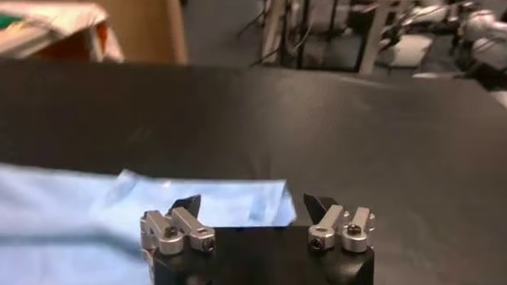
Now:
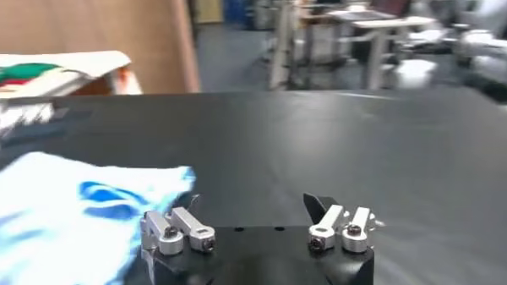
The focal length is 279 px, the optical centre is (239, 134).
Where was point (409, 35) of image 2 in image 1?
[411, 10]
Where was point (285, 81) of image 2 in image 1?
[278, 49]
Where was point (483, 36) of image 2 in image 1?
[487, 18]
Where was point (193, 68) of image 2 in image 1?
[180, 30]
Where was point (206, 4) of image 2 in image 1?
out of view
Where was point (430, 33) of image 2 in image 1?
[432, 9]
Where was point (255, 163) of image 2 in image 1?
[238, 156]
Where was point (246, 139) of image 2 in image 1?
[230, 126]
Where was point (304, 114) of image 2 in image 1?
[295, 99]
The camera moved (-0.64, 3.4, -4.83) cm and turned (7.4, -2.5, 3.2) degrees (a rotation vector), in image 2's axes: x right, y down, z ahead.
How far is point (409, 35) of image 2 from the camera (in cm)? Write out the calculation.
In image 1: (411, 10)
Lens distortion: small
Without the rotation = (411, 10) rotated by (-7.4, 2.5, -3.2) degrees = (413, 39)
Parallax in x = 413 − 409 = 4 px, too small to triangulate
Depth ≈ 176.4 cm
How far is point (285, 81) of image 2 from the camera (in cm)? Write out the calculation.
In image 1: (278, 49)
Lens distortion: small
Without the rotation = (278, 49) rotated by (-7.4, 2.5, -3.2) degrees = (285, 84)
Parallax in y = 84 − 81 = 3 px, too small to triangulate
Depth ≈ 261.4 cm
